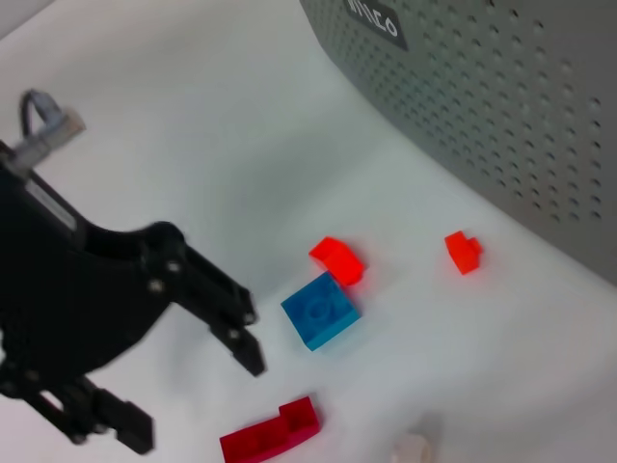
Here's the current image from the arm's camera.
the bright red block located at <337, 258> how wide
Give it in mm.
17 mm
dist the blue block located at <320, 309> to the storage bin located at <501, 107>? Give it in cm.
14.1 cm
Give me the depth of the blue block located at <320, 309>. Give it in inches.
12.3 in
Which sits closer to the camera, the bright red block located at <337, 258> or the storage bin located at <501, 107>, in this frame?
the storage bin
